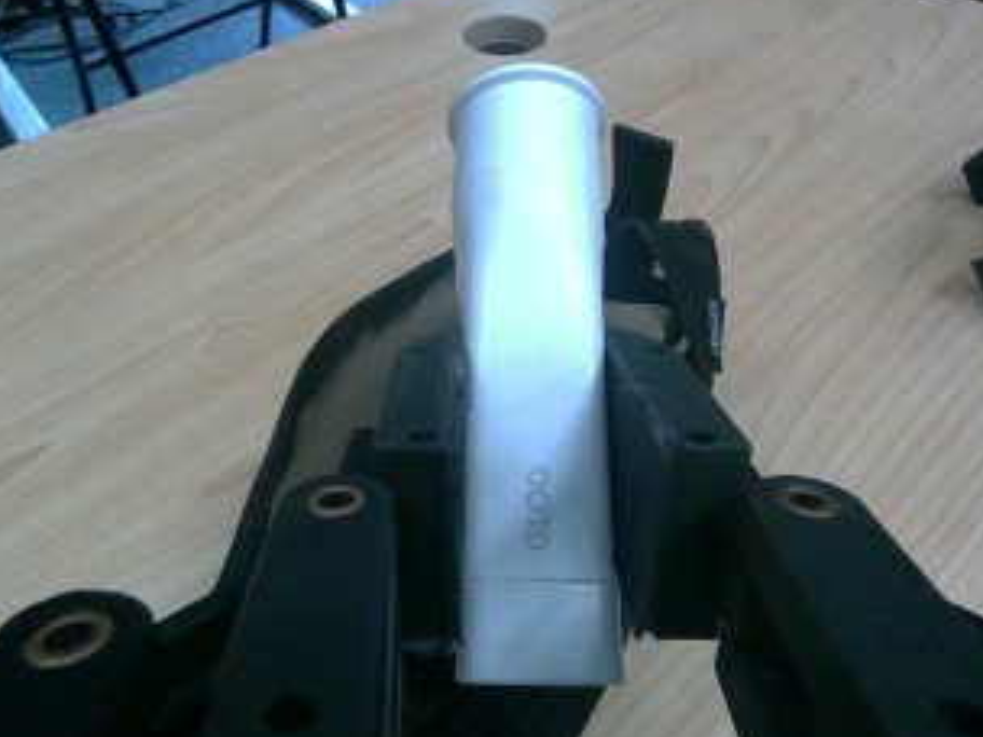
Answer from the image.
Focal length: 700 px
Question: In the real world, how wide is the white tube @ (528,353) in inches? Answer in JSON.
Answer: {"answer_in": 0.7}

